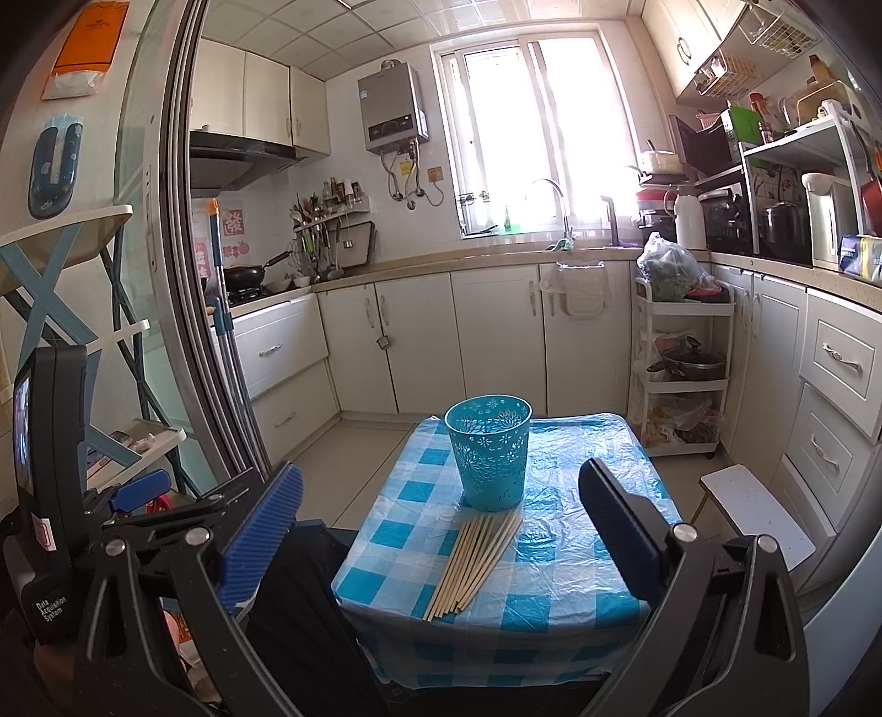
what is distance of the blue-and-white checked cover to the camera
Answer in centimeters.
30.6 cm
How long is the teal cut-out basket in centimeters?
19.1 cm
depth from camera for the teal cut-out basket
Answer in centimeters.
45.3 cm
